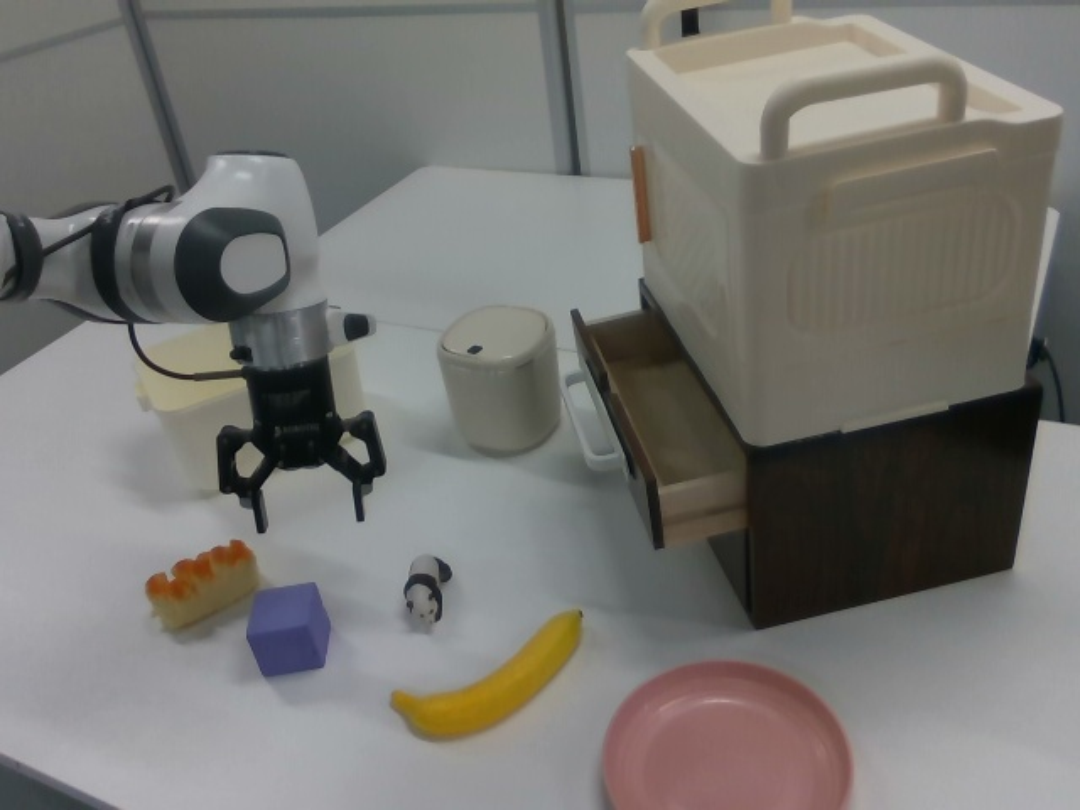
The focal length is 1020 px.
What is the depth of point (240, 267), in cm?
79.5
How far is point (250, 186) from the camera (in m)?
0.831
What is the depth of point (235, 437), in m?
0.943
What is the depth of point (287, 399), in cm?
90.4
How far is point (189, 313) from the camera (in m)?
0.791
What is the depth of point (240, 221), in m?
0.799
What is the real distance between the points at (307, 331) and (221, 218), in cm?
13.6
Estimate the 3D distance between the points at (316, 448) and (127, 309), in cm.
20.9
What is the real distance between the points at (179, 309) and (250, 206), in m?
0.103
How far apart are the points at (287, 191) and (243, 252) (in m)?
0.087
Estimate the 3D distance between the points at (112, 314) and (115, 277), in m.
0.049
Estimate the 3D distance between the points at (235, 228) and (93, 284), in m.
0.126
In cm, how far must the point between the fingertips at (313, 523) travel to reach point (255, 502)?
5.9
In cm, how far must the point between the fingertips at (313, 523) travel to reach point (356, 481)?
6.6
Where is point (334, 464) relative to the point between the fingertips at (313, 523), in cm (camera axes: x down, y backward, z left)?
-5.9, 3.4, -2.8
